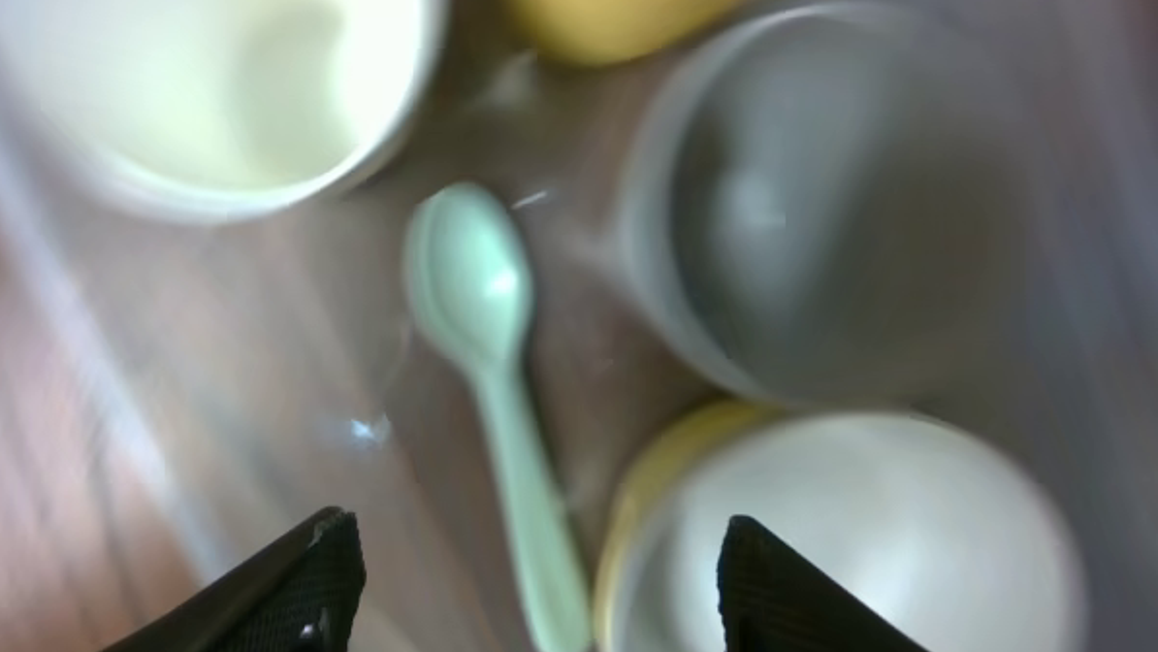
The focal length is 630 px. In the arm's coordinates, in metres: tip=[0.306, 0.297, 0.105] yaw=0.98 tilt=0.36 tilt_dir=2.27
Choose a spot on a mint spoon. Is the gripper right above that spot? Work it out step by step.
Mint spoon: pixel (470, 284)
Where the gripper would land: (498, 412)
Offset right in the image ≈ -0.009 m
Offset up in the image ≈ 0.041 m
Image right, in the arm's axes = (cos(yaw), sin(yaw)) = (cos(0.98), sin(0.98)) = (0.557, 0.830)
Image up, in the arm's axes = (-sin(yaw), cos(yaw)) = (-0.830, 0.557)
Move = offset right * image right + offset up * image up = -0.009 * (0.557, 0.830) + 0.041 * (-0.830, 0.557) = (-0.039, 0.015) m
New position = tip + move = (0.306, 0.297) + (-0.039, 0.015) = (0.267, 0.312) m
Distance to move = sqrt((-0.039)^2 + 0.015^2) = 0.042 m
Lined up (within 0.02 m)? 0.042 >= 0.02, so no
